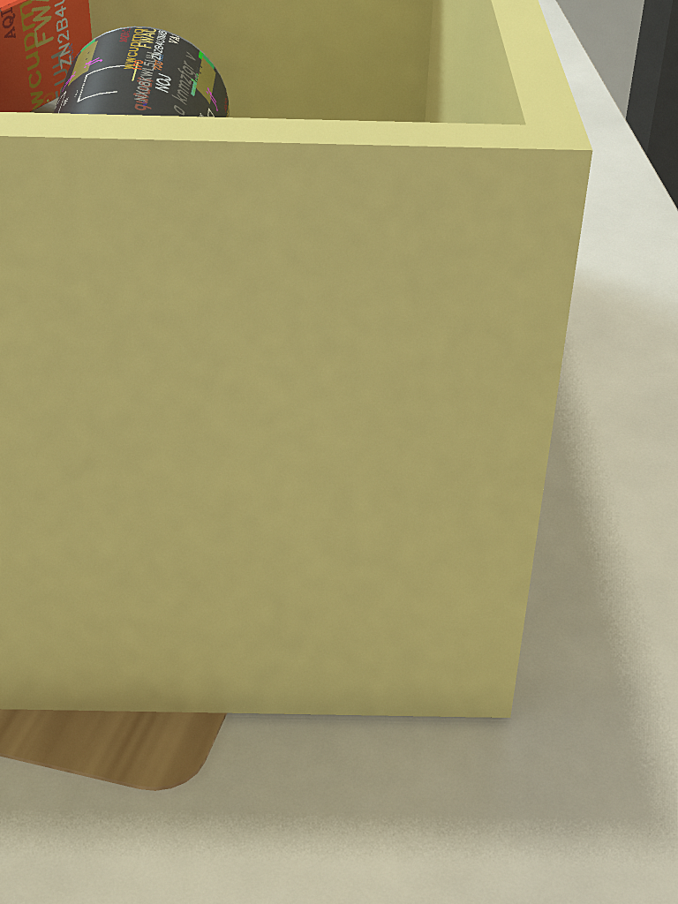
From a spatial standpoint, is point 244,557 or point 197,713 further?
point 197,713

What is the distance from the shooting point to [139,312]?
1.008 feet

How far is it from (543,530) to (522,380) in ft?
0.476

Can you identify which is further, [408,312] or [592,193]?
[592,193]

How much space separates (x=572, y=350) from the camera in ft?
1.793

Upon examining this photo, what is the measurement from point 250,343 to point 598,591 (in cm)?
17.1

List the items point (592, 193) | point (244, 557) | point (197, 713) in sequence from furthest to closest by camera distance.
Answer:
point (592, 193)
point (197, 713)
point (244, 557)

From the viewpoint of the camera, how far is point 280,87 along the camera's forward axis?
22.64 inches

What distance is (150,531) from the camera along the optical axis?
345mm

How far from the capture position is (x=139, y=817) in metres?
0.356

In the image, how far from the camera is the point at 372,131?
29.0 centimetres

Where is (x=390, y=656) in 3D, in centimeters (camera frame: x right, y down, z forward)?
(1.4, 5.5, 37.1)

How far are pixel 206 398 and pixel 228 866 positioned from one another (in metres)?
0.119

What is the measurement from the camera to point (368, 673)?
37.5 centimetres

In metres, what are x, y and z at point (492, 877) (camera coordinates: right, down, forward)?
(0.038, 0.106, 0.344)

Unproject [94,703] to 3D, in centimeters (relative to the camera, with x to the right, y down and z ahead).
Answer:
(-6.8, 7.0, 38.1)

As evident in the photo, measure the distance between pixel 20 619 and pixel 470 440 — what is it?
0.423 feet

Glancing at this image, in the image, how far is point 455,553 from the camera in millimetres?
349

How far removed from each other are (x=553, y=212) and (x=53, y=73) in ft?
0.758

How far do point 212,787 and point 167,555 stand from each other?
6.5 centimetres

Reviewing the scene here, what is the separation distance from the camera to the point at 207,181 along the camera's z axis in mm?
289

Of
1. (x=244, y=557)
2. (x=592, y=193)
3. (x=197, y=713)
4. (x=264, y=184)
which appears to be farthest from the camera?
(x=592, y=193)
